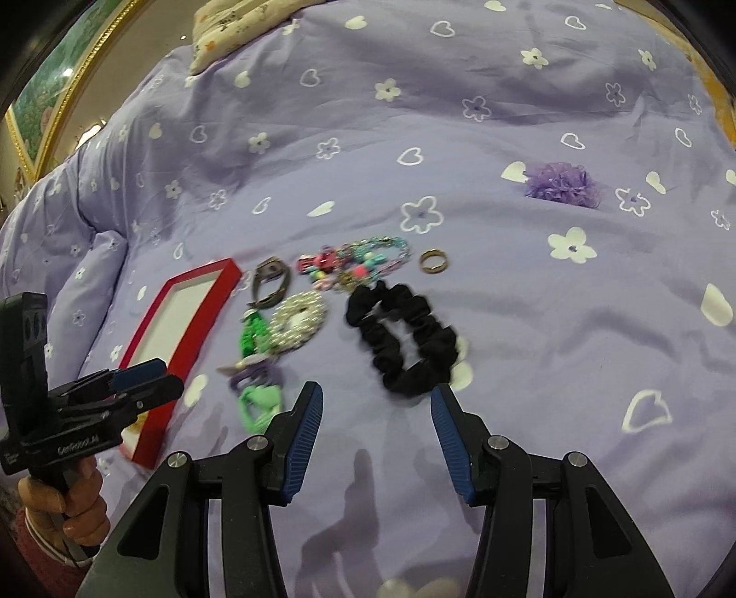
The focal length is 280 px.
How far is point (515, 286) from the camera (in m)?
0.187
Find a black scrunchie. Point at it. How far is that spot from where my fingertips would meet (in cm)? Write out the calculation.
Where the fingertips would meet: pixel (376, 393), depth ≈ 12.9 cm
Black scrunchie: pixel (435, 341), depth ≈ 16.7 cm
Ahead = object depth − fingertip depth = 16.7 − 12.9 = 3.8 cm
Right of the fingertips ≈ 3.6 cm
Down from the fingertips ≈ -2.1 cm
Straight-line distance = √(ahead² + right² + down²) = √(3.8² + 3.6² + (-2.1)²) = 5.6 cm
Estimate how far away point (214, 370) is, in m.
0.255
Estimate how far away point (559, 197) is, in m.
0.202
